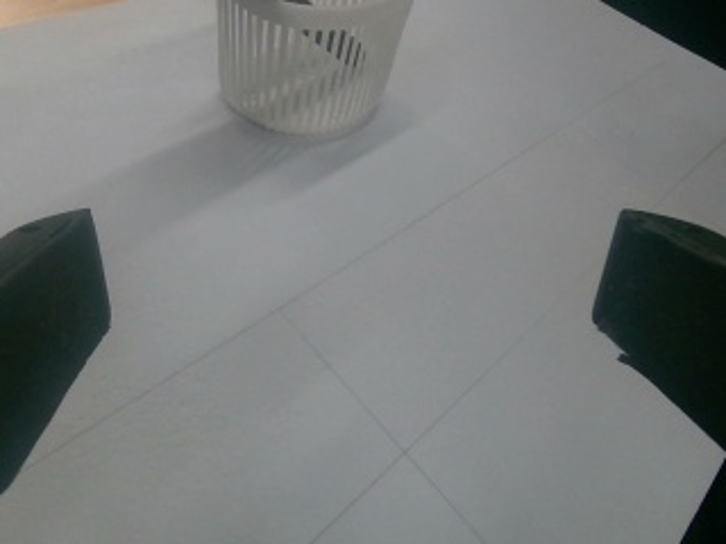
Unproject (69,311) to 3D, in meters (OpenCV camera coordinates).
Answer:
(-0.046, 0.006, 0.072)

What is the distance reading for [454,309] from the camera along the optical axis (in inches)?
11.05

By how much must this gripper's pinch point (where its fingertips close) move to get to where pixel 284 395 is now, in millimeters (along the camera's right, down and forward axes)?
(-32, 62, 120)

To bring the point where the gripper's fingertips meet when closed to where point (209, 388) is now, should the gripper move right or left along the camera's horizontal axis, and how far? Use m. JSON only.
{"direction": "left", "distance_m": 0.065}

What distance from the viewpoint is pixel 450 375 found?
25.6cm

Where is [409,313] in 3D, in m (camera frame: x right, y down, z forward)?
(0.025, 0.023, 0.271)

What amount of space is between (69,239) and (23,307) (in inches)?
0.55

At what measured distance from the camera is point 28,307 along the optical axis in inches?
2.48

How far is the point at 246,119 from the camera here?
1.076 feet

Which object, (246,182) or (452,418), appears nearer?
(452,418)

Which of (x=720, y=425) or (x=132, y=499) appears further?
(x=132, y=499)

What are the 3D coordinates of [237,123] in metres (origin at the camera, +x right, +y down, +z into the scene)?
(-0.086, -0.101, 0.327)

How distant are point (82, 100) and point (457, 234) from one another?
0.845ft

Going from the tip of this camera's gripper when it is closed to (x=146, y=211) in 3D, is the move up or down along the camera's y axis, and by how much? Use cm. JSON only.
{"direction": "up", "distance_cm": 2.9}

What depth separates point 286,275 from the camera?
0.266 m

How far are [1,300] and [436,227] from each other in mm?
273

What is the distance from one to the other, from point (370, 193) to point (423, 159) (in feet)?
0.183

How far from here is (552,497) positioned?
0.761ft

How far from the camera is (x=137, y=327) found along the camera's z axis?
228 millimetres

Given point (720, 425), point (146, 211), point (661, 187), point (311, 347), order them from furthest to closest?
point (661, 187), point (146, 211), point (311, 347), point (720, 425)

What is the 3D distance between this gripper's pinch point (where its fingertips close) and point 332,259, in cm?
17.3

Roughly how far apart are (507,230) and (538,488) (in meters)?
0.159

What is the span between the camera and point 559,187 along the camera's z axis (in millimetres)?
366

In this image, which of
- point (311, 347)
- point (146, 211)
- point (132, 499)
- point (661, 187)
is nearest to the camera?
point (132, 499)

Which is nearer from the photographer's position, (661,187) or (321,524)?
(321,524)

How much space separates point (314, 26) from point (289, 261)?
4.97 inches

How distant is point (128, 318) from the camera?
9.03 inches
